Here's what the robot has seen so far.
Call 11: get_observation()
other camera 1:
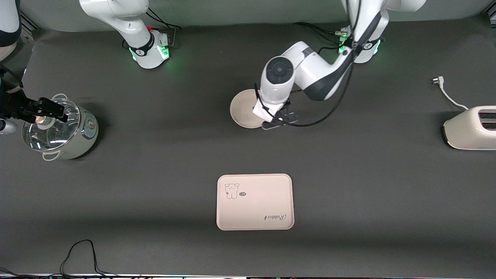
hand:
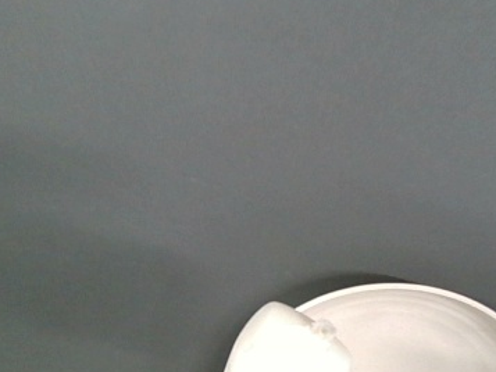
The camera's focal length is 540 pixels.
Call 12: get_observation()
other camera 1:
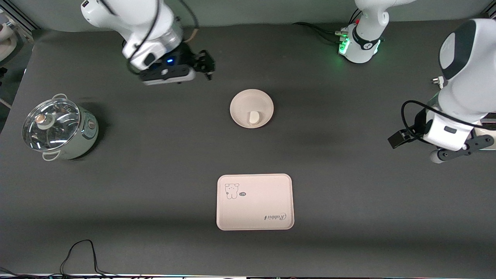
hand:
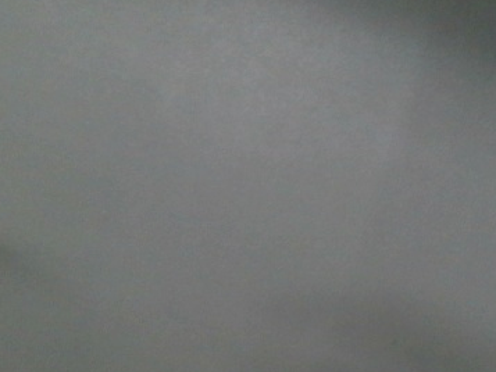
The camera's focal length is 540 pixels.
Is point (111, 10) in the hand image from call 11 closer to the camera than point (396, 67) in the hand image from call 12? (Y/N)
Y.

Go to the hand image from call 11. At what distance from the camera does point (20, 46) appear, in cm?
30.4 centimeters.

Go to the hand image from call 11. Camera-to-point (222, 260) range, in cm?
31.3 centimeters.

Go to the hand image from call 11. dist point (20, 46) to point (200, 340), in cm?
18.9 centimeters.

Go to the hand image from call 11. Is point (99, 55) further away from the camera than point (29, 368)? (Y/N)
N.

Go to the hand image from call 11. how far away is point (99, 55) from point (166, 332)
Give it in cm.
16.1 centimeters.

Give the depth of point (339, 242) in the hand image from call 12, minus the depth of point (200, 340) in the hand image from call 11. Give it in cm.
17.6 centimeters.

